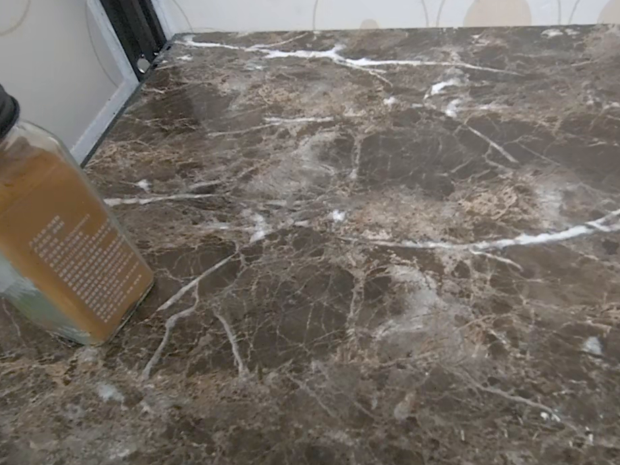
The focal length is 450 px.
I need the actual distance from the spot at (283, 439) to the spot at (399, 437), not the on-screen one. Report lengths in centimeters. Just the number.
4.5
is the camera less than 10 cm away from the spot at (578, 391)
No
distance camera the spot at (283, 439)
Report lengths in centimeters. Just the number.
17.5
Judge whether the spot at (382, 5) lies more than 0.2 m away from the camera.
Yes
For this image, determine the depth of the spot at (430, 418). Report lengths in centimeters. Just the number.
16.7
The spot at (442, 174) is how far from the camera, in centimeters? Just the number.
25.6
